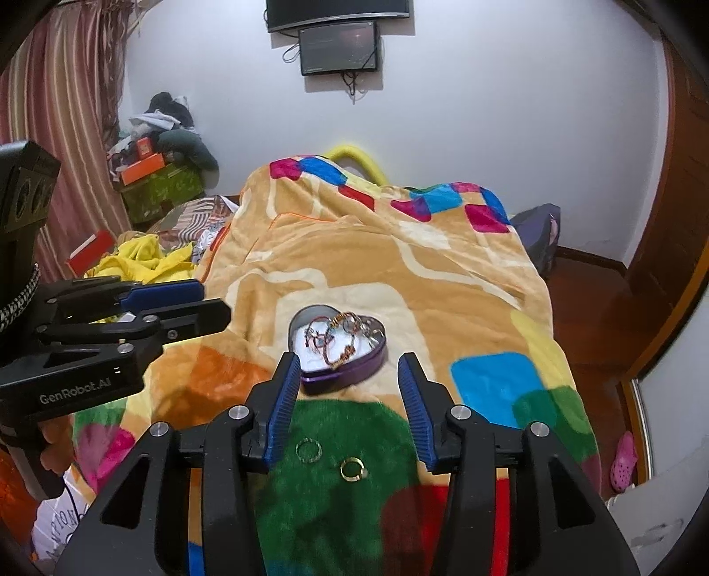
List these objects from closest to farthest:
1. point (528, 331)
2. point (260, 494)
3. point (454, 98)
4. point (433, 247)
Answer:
1. point (260, 494)
2. point (528, 331)
3. point (433, 247)
4. point (454, 98)

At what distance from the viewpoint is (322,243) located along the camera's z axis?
0.41m

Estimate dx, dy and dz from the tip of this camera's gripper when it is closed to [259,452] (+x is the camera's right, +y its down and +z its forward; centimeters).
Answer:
(-2.5, 0.8, -6.5)

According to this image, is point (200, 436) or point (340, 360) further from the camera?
point (340, 360)

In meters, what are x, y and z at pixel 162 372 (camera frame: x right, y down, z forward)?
(-0.177, 0.076, 0.215)

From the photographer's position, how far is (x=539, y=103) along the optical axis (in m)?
0.87

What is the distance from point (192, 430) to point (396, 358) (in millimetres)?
231

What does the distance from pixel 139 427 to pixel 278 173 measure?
0.65 metres

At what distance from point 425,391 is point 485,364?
0.20 meters

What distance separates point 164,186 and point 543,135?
2.16 metres

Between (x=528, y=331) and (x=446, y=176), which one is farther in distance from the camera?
(x=446, y=176)

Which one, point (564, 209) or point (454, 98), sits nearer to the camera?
point (454, 98)

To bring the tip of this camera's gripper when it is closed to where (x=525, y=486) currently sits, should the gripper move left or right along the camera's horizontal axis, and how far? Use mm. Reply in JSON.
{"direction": "right", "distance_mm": 48}

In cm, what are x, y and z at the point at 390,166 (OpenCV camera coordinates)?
(24.2, -69.3, 136.5)

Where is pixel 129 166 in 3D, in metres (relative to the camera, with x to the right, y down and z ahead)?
(-1.230, -0.721, 1.062)

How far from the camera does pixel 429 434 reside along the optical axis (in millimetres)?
72

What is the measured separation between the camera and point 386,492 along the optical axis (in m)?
0.17

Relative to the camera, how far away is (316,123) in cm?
128.2

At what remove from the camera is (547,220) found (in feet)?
3.50

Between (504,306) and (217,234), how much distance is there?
0.69m

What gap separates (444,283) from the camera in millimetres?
354

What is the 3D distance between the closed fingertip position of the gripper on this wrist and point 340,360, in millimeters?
111

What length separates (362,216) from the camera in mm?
591

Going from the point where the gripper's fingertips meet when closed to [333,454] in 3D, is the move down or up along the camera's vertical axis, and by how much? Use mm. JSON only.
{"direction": "down", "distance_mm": 94}

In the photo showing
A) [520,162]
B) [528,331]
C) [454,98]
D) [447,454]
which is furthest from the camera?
[520,162]

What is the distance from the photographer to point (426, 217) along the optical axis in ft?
2.30

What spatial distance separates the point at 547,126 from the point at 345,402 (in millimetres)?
1601
